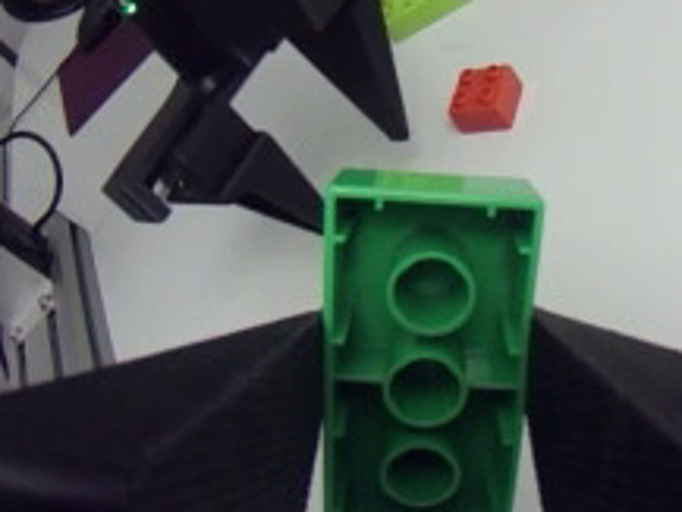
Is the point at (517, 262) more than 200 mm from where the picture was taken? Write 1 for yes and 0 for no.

0

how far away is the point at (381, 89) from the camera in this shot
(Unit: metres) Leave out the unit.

0.315

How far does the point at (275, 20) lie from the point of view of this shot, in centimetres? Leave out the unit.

21.4

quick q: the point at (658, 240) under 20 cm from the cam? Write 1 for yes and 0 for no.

0

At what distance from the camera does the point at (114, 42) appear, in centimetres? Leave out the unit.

84.3

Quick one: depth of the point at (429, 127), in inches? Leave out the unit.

16.2

